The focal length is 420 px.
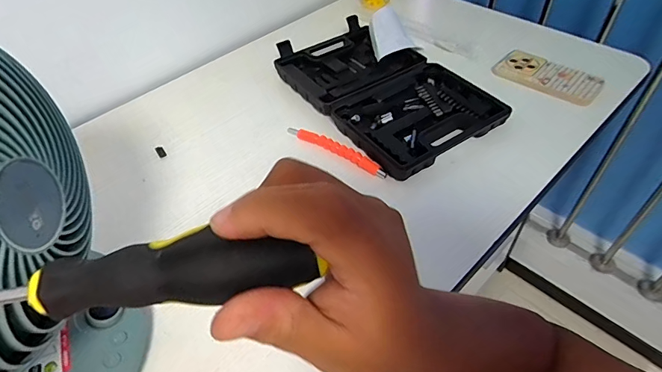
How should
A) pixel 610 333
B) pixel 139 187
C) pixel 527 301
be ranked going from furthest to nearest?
1. pixel 527 301
2. pixel 610 333
3. pixel 139 187

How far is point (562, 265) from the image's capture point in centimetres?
123.8

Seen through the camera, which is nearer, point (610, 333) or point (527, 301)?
point (610, 333)

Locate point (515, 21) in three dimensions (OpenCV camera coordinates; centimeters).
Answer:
(37.6, -33.6, 85.1)

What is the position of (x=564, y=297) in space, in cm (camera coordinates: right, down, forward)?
(71.2, 34.0, 127.0)

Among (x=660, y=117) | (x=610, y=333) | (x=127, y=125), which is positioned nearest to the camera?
(x=127, y=125)

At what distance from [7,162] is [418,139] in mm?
449

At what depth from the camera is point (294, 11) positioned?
4.816 feet

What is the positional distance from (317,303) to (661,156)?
109.7cm

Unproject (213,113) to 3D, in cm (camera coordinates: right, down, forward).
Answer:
(-19.0, -11.8, 67.3)

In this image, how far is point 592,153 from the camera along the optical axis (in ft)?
3.13

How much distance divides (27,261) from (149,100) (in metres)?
0.51

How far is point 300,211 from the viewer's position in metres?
0.12

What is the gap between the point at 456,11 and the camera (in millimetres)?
977

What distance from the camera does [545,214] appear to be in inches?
50.45

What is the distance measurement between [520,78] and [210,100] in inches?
20.35

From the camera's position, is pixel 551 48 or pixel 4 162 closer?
pixel 4 162

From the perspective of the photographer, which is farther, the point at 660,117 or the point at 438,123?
the point at 660,117

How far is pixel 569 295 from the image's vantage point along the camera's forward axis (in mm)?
1256

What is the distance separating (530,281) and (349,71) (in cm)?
98.5

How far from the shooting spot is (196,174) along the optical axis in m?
0.59

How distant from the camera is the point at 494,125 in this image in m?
0.59

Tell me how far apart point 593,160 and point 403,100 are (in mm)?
608
